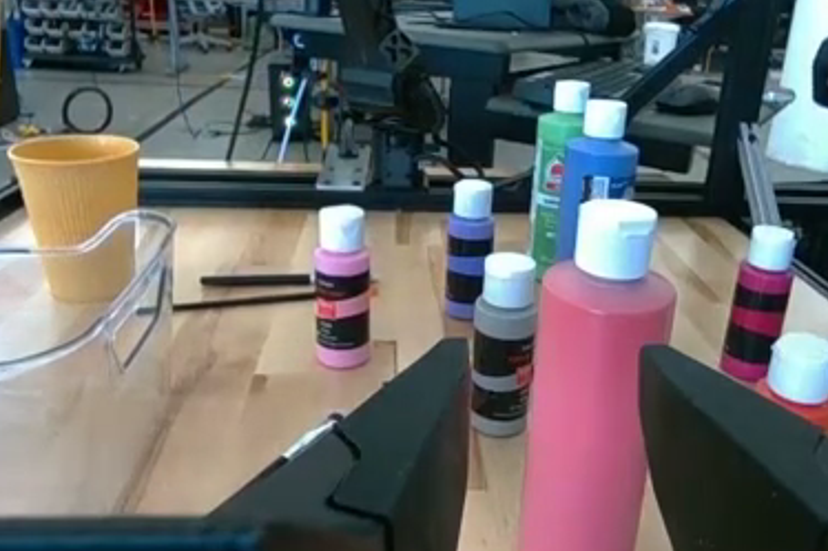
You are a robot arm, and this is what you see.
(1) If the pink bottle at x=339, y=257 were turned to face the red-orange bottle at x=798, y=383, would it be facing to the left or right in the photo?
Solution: right
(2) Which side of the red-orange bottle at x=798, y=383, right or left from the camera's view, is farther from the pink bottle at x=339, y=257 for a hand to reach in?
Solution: right
